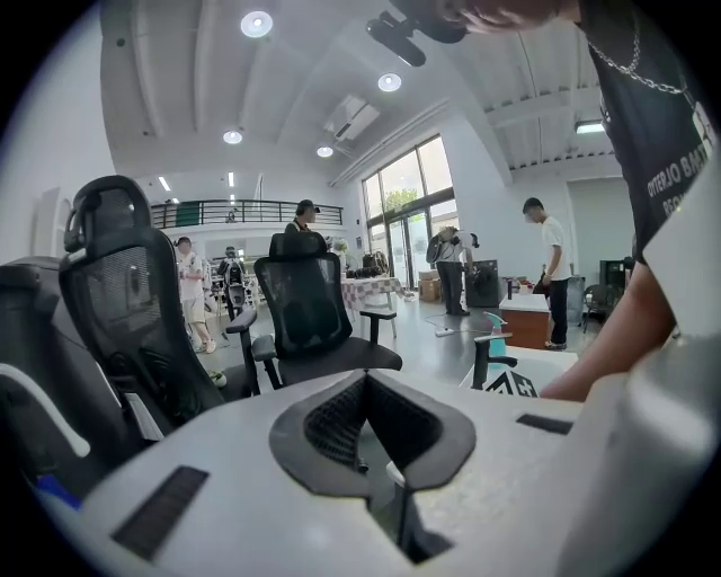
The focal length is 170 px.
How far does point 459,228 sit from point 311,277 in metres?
4.005

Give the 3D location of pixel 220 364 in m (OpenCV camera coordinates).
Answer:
(-1.778, 0.979, 1.670)

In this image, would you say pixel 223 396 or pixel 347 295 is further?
pixel 347 295

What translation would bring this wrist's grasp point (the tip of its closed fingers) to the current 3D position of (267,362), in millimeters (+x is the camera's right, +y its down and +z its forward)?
(-404, 265, 521)

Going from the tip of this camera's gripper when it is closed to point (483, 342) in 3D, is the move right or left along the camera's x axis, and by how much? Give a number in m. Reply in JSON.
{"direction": "right", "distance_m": 0.334}

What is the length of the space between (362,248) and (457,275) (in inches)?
169.41

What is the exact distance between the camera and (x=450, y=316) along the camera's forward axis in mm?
2649

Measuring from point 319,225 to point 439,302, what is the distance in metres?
5.145

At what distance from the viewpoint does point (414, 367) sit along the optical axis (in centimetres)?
138.7

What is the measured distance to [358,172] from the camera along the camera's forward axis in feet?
18.637

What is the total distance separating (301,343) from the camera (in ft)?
3.017

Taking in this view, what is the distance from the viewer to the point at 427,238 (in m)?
4.668

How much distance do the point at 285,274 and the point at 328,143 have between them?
6.616 m

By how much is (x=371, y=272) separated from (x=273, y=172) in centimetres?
517.6

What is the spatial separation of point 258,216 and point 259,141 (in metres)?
2.950

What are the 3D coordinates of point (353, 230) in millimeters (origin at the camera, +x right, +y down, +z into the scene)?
(-340, -2256, 6594)

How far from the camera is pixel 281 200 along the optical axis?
5567mm

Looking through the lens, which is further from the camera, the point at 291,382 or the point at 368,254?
the point at 368,254

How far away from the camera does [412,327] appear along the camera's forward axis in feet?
7.757

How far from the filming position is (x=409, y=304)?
147.18 inches

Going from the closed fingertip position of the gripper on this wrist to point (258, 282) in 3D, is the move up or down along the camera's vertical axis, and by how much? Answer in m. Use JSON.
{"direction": "up", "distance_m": 0.079}

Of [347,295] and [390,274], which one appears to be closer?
[347,295]

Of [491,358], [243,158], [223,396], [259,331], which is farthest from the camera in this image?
[243,158]

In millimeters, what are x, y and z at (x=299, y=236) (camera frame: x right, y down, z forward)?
(-384, -312, 987)

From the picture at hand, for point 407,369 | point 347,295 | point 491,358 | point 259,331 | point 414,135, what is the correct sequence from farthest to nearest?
point 414,135, point 259,331, point 347,295, point 407,369, point 491,358

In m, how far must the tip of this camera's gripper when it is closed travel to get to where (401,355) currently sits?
1.701

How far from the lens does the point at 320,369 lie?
2.366ft
